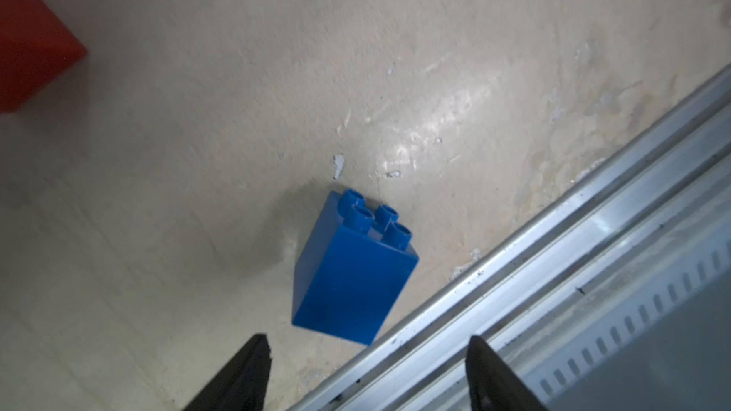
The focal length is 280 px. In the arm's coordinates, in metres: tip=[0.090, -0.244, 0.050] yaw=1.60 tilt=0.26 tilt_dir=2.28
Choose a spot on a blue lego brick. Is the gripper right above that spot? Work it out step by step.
Blue lego brick: at (359, 259)
Going straight down, the gripper lands at: (366, 335)
Gap right in the image ≈ -0.002 m
Gap up in the image ≈ 0.029 m
Image right, in the arm's axes = (cos(yaw), sin(yaw)) = (cos(1.60), sin(1.60)) = (-0.029, 1.000)
Image up, in the arm's axes = (-sin(yaw), cos(yaw)) = (-1.000, -0.029)
Move = gap right * image right + gap up * image up = -0.002 * (-0.029, 1.000) + 0.029 * (-1.000, -0.029) = (-0.029, -0.003) m
Target = tip + move = (0.090, -0.244) + (-0.029, -0.003) = (0.061, -0.247) m
Length of the move = sqrt((-0.029)^2 + (-0.003)^2) = 0.029 m
Lined up (within 0.02 m)? 0.029 >= 0.02, so no
